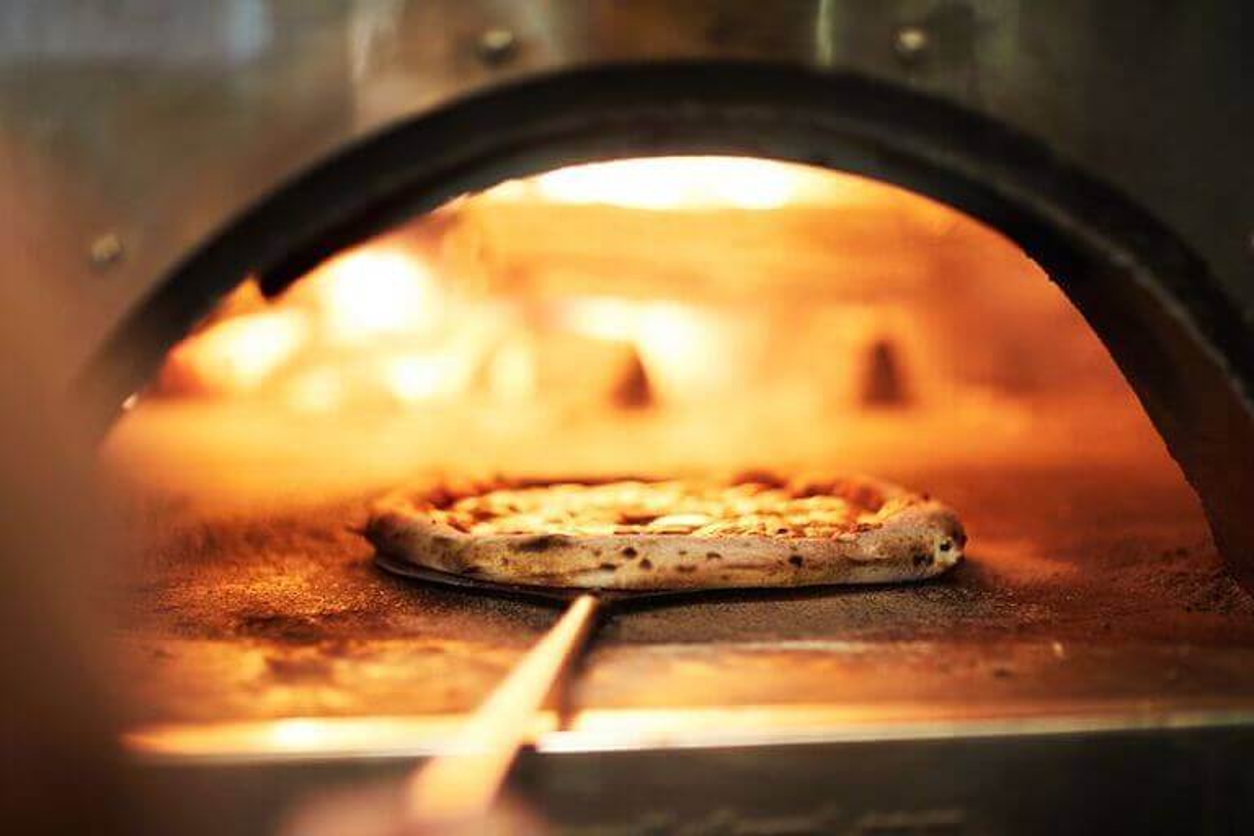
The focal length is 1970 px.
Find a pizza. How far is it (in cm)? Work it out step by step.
Pixel: (673, 533)
Edge pixels: (364, 533), (962, 533)
Size in the image = 962 - 364 = 598 px
True size ≈ 30.0 cm
Depth = focal length · true size / size in the image = 1970 · 30.0 / 598 = 98.8 cm
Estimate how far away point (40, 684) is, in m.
0.76
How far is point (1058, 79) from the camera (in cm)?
80.9
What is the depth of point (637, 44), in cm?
79.8
